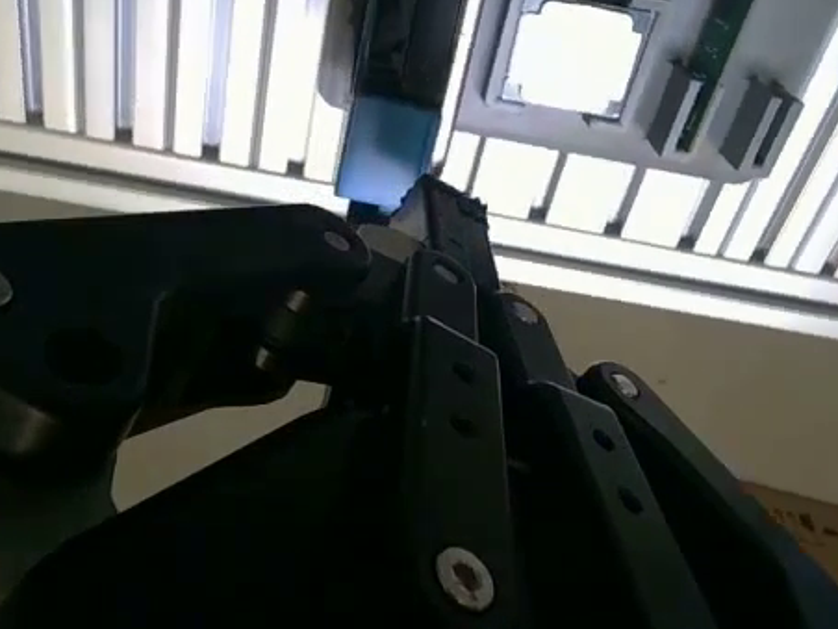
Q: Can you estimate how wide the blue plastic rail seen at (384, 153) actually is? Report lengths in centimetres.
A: 2.0
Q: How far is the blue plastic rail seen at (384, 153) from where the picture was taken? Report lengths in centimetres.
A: 16.9
